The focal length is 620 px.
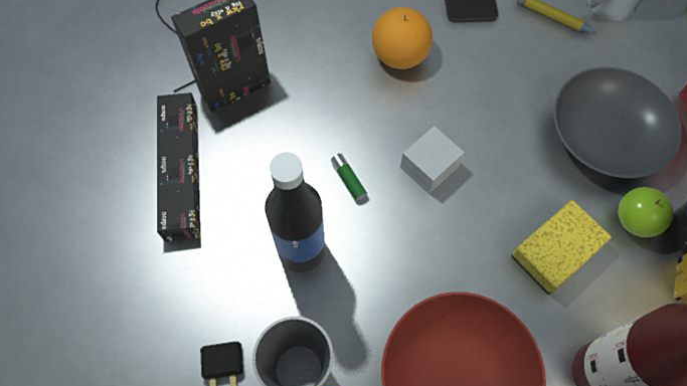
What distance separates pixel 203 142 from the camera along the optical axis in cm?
82.4

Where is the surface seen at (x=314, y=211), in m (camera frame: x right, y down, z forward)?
(-0.029, 0.019, 0.622)

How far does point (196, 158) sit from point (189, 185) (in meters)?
0.052

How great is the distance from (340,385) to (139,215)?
12.80 inches

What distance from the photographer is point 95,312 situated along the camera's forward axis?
73.4 cm

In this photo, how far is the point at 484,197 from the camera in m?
0.793

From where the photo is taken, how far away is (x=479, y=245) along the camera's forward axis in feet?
2.515

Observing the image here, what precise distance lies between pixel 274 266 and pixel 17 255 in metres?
0.308

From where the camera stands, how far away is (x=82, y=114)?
841 mm

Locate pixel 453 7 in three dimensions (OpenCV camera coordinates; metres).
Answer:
(0.163, -0.276, 0.907)

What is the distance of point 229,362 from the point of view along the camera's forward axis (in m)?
0.695

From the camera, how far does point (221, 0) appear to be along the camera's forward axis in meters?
0.714

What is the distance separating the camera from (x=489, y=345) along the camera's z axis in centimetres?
70.8

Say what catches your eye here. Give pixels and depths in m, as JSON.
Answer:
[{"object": "bowl", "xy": [463, 368], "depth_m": 0.704}, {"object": "marker", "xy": [553, 13], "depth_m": 0.897}]

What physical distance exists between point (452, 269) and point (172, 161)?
37.0 centimetres
